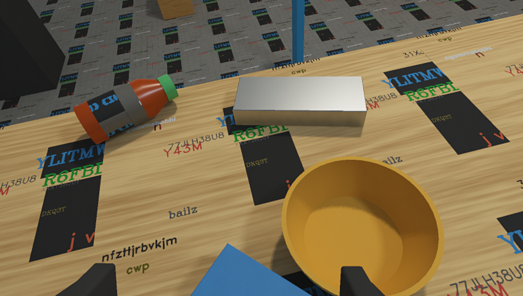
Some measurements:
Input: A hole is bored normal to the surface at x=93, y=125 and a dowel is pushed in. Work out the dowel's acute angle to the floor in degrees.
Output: 30°
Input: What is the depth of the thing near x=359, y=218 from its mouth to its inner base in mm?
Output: 38 mm
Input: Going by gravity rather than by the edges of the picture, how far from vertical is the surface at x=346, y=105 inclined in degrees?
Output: 90°
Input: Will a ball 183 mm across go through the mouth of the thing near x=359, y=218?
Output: No
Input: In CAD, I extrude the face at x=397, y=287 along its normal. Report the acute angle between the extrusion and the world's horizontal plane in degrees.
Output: 23°
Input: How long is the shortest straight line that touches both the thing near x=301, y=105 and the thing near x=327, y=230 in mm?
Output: 72 mm
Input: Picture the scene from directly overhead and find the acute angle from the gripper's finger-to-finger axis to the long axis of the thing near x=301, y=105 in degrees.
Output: 5°
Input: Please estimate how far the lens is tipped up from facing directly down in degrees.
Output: 39°
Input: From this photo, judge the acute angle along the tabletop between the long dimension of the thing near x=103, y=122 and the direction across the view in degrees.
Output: 34°
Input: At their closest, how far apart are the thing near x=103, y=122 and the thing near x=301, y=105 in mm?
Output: 72 mm
